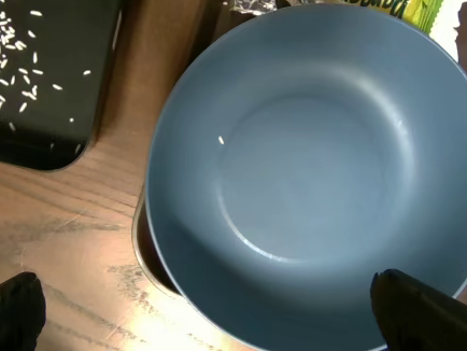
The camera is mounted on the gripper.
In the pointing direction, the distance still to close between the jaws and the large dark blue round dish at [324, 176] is 144 millimetres.
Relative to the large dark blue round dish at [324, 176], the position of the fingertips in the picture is lower.
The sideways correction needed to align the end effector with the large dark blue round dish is 83 millimetres to the right.
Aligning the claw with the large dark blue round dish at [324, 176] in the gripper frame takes 83 millimetres to the right and 40 millimetres down.
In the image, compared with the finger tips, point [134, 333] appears lower.
